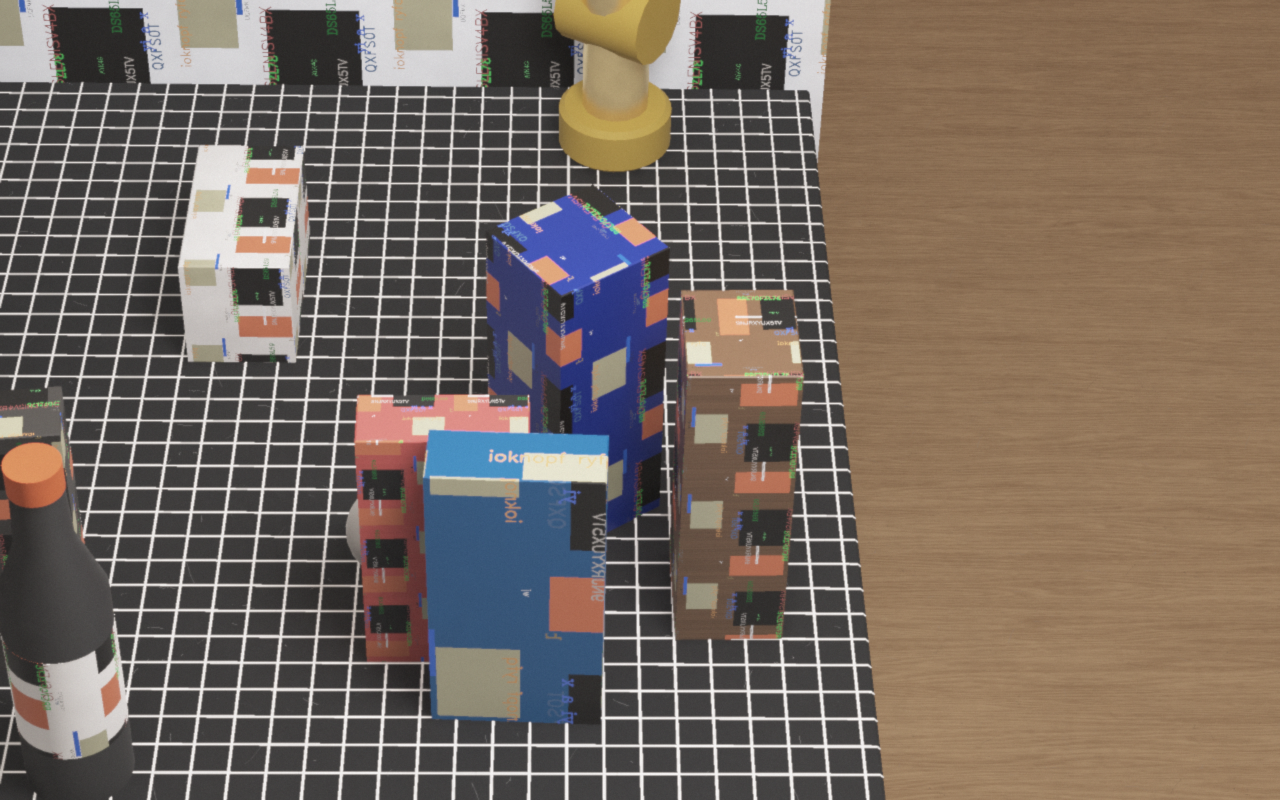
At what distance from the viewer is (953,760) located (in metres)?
2.820

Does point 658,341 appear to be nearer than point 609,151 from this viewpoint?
Yes

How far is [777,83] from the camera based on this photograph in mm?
2078

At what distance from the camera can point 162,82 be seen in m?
2.068

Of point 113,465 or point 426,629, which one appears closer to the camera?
point 426,629

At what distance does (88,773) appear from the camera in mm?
1536

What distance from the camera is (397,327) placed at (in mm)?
1866

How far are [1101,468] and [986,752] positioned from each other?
457mm

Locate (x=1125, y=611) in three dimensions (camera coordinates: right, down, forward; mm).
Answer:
(515, 224, 2983)

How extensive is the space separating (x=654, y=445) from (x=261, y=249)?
0.294m

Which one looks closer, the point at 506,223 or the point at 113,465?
the point at 506,223

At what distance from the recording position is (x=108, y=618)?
1486 millimetres

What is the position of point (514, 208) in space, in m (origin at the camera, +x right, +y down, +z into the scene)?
(-0.088, -0.134, 1.966)

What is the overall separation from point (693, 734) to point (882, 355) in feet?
5.647

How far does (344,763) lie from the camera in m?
1.580

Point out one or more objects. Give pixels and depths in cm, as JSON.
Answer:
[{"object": "box", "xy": [584, 333], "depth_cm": 160.3}]

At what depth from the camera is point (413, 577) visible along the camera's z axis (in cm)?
159.2

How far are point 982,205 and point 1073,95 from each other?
28.0 cm
